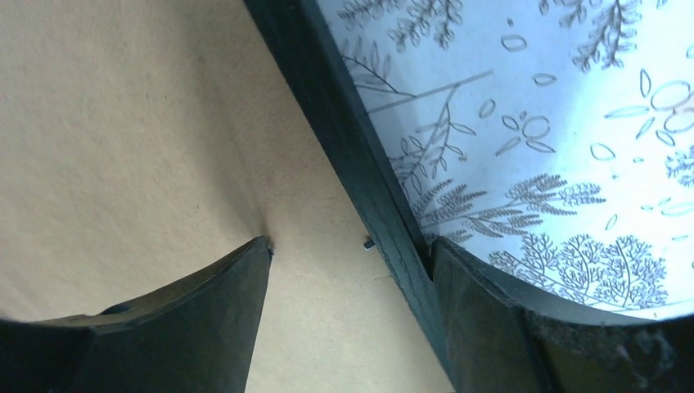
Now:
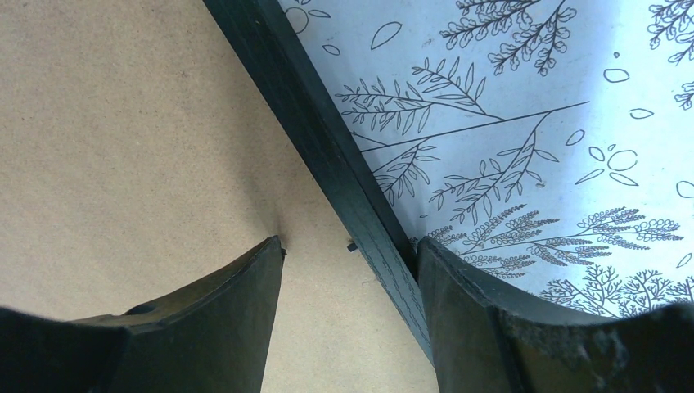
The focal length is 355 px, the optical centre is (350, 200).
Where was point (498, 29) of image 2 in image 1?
[392, 5]
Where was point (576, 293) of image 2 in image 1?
[517, 263]
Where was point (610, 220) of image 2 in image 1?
[535, 188]
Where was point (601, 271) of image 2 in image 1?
[536, 239]
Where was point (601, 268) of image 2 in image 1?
[535, 237]
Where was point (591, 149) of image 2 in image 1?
[504, 118]
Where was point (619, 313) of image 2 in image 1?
[561, 280]
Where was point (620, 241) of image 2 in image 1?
[549, 208]
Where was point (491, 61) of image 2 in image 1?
[392, 38]
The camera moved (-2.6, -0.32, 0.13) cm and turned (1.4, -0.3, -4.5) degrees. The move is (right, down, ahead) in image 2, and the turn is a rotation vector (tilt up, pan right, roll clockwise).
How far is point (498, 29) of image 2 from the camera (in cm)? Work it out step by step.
Match in image 1: (392, 5)
Lens distortion: small
With the camera's turn undone = (392, 5) rotated by (-1.4, 0.3, 4.5) degrees = (408, 20)
Shift in x = 408 - 498 = -90 px
Pixels from centre = 408 - 350 = 58 px
Depth = (focal length * move right - pixels from centre * move ahead) / shift = (355 * (-2.6) - 58 * 0.13) / (-90) = (-923 - 7.54) / (-90) = -930.54 / (-90) = 10.3 cm
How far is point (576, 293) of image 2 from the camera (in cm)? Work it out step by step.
Match in image 1: (517, 263)
Lens distortion: small
With the camera's turn undone = (517, 263) rotated by (-1.4, 0.3, 4.5) degrees = (514, 285)
Shift in x = 514 - 576 = -62 px
Pixels from centre = 514 - 350 = 164 px
Depth = (focal length * move right - pixels from centre * move ahead) / shift = (355 * (-2.6) - 164 * 0.13) / (-62) = (-923 - 21.32) / (-62) = -944.32 / (-62) = 15.2 cm
